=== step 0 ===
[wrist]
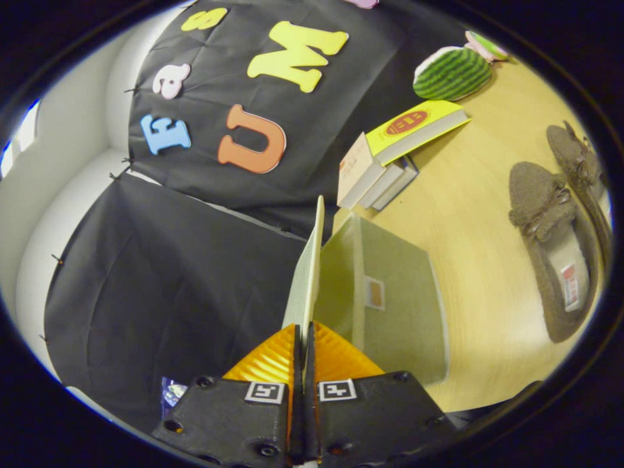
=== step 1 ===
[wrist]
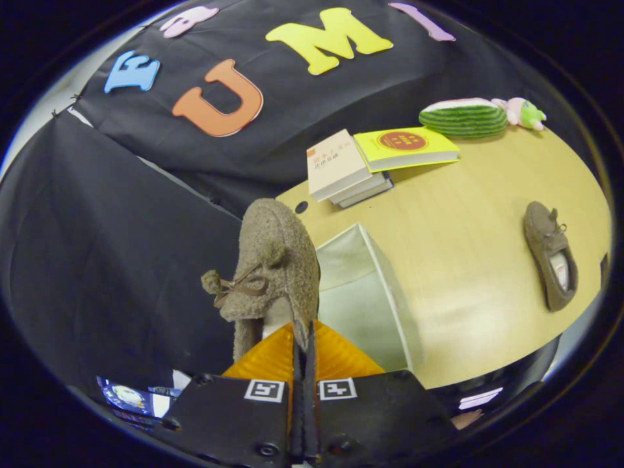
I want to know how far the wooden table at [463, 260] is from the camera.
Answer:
around 0.342 m
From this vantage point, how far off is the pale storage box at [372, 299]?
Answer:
around 0.415 m
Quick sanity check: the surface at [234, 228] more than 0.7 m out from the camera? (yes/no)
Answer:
yes
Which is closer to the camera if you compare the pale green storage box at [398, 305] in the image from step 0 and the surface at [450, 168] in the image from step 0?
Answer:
the pale green storage box at [398, 305] in the image from step 0
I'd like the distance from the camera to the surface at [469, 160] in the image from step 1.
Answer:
around 0.437 m
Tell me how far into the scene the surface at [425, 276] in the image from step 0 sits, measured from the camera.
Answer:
around 0.287 m
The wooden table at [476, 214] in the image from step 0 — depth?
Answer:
around 0.266 m
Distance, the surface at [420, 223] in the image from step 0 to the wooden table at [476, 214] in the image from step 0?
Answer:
around 0.147 m
